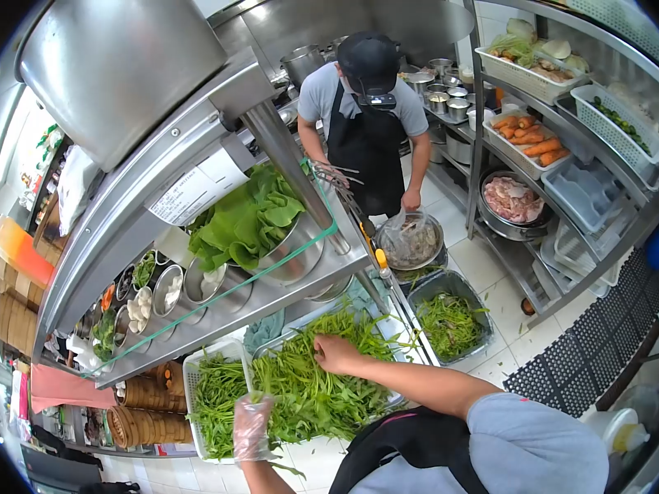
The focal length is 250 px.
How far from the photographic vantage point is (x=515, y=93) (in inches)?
26.63

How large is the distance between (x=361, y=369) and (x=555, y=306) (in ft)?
3.518

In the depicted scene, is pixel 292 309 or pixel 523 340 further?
pixel 523 340

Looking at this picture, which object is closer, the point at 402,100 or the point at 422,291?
the point at 402,100

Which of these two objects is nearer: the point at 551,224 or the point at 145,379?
the point at 145,379

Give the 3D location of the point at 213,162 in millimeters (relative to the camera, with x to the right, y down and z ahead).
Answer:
(-115, -84, 222)

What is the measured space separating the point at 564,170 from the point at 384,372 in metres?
0.927

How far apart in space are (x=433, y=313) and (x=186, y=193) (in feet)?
3.953

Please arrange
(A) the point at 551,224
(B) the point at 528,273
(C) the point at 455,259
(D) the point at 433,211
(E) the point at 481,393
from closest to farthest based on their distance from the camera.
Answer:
(E) the point at 481,393, (A) the point at 551,224, (B) the point at 528,273, (C) the point at 455,259, (D) the point at 433,211

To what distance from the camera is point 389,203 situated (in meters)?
1.453

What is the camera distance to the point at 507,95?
2.980 ft

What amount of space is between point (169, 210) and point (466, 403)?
1.739 feet

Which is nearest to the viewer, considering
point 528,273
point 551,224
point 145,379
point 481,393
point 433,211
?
point 481,393

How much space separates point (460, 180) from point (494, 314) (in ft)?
3.043

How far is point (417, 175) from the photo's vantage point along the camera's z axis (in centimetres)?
106.4

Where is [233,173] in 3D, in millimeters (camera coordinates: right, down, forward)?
(-99, -76, 241)

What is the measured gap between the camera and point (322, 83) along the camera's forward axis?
0.775 m

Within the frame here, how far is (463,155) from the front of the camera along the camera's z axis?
4.111ft

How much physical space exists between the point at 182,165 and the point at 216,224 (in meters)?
0.127

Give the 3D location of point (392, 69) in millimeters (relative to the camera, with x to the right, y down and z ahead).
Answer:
(174, -513, 581)

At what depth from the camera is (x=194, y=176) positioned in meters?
0.224

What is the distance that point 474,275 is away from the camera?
4.746 feet

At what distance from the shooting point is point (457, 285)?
3.470 ft
